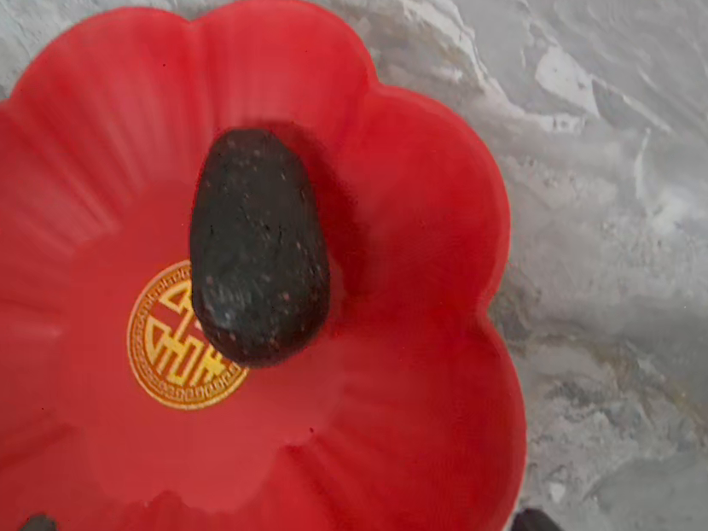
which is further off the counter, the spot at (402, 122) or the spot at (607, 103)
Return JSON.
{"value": "spot at (402, 122)"}
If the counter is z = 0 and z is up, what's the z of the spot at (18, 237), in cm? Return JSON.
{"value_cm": 1.9}
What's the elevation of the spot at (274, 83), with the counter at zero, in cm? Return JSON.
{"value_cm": 3.2}
